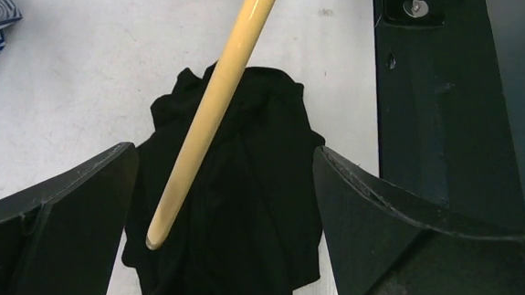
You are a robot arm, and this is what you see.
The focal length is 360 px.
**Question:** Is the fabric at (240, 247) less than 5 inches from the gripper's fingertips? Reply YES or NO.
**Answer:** NO

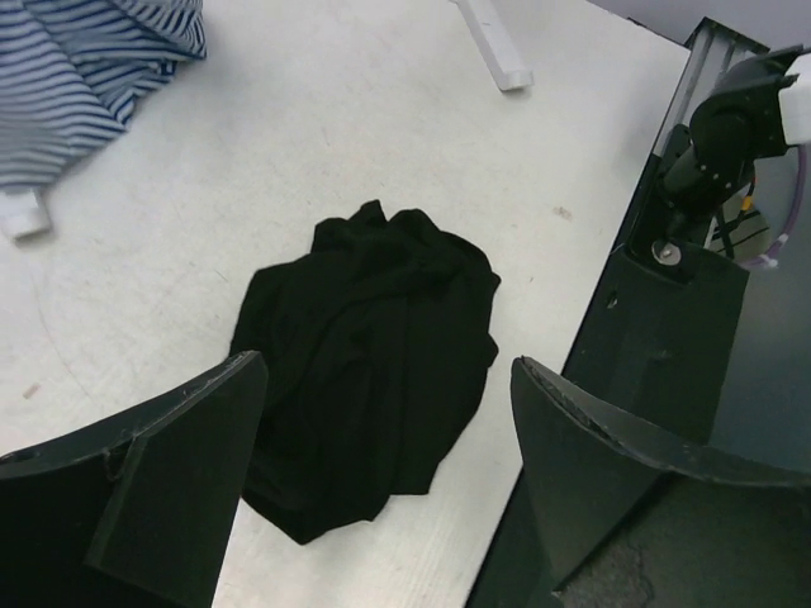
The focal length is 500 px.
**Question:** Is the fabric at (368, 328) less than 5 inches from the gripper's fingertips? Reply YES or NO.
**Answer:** NO

